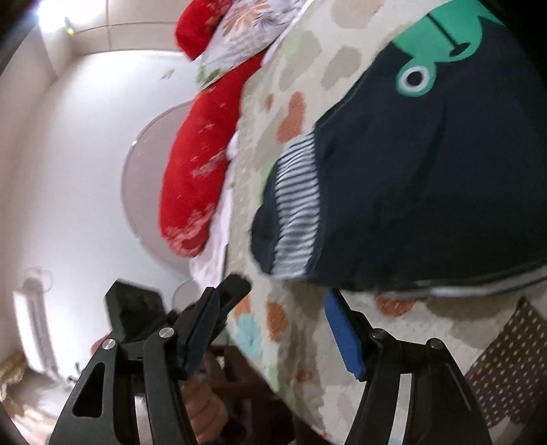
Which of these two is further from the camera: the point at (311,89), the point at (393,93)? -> The point at (311,89)
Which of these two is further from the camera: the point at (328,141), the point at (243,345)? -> The point at (243,345)
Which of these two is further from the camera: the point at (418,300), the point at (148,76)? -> The point at (148,76)
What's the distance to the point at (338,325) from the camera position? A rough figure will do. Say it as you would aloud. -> Four inches
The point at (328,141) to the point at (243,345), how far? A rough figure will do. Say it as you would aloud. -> Fourteen inches
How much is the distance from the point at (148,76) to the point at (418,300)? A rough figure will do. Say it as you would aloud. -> Ninety-seven inches
